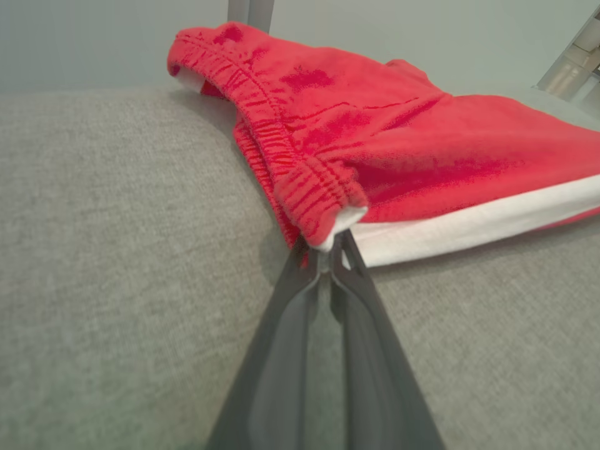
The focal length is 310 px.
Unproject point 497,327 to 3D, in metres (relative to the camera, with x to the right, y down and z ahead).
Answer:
(0.075, 0.039, 0.112)

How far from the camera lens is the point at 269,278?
10.0 centimetres

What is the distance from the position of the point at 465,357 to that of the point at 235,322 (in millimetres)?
77

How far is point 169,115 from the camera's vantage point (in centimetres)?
14.0

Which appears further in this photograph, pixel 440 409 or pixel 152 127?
pixel 152 127

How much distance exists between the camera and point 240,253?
10.3 centimetres

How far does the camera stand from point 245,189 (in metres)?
0.122

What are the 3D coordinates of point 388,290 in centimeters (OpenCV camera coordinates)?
(3.2, 2.4, 11.0)

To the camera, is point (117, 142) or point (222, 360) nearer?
point (222, 360)

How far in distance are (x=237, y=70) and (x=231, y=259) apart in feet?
0.318

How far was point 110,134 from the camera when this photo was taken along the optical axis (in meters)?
0.123

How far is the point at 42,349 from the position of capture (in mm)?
73

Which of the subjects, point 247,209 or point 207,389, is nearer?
point 207,389

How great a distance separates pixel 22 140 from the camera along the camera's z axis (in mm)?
109

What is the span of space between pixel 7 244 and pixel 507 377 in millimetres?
161

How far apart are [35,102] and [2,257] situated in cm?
8.1

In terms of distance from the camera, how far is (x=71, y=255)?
0.088 m
